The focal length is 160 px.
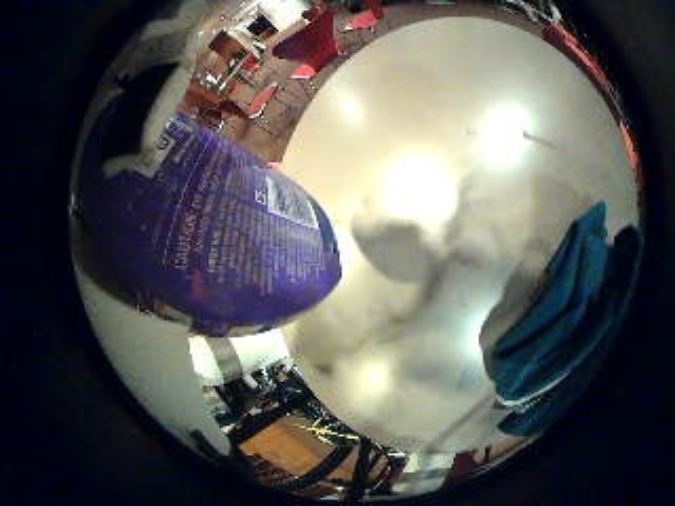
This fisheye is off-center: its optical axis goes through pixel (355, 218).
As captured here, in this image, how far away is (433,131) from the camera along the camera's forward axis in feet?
0.500

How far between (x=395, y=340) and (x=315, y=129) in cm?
29.6

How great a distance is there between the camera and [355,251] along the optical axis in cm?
16.4

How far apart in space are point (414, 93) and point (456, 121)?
7.0cm

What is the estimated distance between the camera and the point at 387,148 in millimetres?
172

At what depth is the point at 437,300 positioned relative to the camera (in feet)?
0.400

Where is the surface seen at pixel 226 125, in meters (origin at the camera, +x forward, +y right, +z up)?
(2.477, -2.762, 1.824)

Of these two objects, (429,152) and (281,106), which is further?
(281,106)

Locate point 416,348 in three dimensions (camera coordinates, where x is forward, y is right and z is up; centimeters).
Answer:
(11.8, 5.9, -13.6)

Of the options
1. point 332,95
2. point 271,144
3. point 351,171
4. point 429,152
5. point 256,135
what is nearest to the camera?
point 429,152

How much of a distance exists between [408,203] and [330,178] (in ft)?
0.332

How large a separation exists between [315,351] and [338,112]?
0.338 m

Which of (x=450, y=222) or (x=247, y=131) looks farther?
(x=247, y=131)

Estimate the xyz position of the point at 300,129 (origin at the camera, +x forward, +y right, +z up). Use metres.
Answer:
(0.244, -0.095, 0.139)

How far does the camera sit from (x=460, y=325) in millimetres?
107

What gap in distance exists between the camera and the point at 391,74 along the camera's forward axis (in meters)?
0.193

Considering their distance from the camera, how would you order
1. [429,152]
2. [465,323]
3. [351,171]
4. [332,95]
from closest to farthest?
[465,323], [429,152], [351,171], [332,95]

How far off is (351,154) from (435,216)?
0.397ft

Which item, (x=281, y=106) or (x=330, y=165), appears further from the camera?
(x=281, y=106)

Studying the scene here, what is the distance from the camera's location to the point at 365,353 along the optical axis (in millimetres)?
136

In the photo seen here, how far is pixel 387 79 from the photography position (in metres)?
0.194

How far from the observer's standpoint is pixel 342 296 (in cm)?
16.0

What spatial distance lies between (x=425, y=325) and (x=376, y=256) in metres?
0.084
